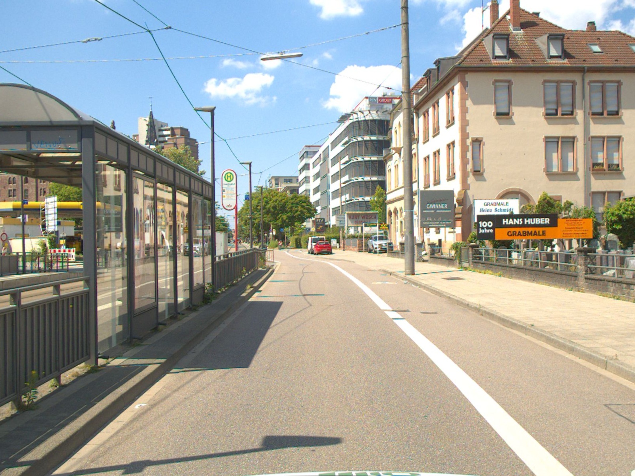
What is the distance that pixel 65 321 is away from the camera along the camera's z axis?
632 cm

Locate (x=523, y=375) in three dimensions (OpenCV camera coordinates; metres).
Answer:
(2.32, 1.48, 7.16)

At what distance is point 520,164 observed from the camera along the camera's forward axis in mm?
39497

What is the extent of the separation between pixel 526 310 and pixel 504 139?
2871 centimetres

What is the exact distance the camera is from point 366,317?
497 inches

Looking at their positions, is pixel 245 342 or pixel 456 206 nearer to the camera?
pixel 245 342

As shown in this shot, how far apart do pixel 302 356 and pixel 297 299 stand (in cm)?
844

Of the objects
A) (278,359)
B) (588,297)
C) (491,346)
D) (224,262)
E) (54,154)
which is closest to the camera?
(54,154)

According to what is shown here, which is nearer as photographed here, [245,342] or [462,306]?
[245,342]

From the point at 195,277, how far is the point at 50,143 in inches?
232

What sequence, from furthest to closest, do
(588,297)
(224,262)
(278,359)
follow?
(224,262) → (588,297) → (278,359)

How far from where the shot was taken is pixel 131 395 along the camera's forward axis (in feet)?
20.1

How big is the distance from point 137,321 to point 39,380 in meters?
3.15

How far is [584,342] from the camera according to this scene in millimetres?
8881

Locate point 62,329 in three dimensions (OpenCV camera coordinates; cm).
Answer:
(-246, 84, 625)

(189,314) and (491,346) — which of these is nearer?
(491,346)

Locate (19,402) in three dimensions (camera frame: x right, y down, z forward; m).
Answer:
(-2.45, 1.29, 5.35)

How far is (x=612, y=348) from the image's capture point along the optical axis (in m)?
8.24

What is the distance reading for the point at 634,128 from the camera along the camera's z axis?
131 ft

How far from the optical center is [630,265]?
16.3 m

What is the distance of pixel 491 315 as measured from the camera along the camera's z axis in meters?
12.8

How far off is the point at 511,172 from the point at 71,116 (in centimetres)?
3562

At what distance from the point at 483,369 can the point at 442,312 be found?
20.4 feet
